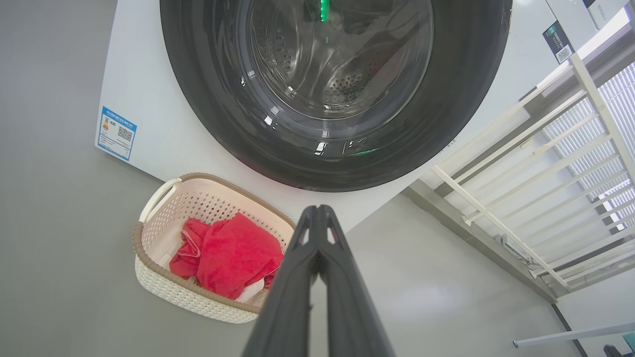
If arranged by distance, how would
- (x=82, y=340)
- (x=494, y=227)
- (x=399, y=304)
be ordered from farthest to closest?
1. (x=494, y=227)
2. (x=399, y=304)
3. (x=82, y=340)

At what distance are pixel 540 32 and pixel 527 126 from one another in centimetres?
128.5

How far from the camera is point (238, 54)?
0.390 meters

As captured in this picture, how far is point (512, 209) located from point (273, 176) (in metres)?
1.827

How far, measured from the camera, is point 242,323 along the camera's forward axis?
18.13 inches

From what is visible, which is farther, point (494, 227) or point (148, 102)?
point (494, 227)

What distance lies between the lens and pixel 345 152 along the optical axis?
17.80 inches

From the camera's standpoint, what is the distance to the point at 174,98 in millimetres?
423

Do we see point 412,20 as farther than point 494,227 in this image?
No

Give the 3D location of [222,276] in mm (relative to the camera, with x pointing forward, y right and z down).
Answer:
(408, -162, 177)

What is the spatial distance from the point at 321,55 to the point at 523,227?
80.61 inches

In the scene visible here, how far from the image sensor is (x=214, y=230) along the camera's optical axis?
0.448 metres

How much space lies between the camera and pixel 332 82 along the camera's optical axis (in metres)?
0.438

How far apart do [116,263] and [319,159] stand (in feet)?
1.303

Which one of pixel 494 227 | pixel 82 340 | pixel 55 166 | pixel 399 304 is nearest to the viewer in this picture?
pixel 82 340

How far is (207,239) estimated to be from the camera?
43.1 centimetres

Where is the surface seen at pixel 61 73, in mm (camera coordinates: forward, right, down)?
(570, -644, -251)

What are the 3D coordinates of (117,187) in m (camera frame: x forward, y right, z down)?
(0.486, -0.411, 0.029)

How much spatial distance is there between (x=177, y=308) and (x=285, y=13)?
1.733ft

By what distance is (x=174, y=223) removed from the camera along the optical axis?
0.494 metres

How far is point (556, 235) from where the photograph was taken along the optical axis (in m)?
1.695

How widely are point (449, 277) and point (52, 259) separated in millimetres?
1379

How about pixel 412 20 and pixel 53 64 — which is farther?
pixel 53 64
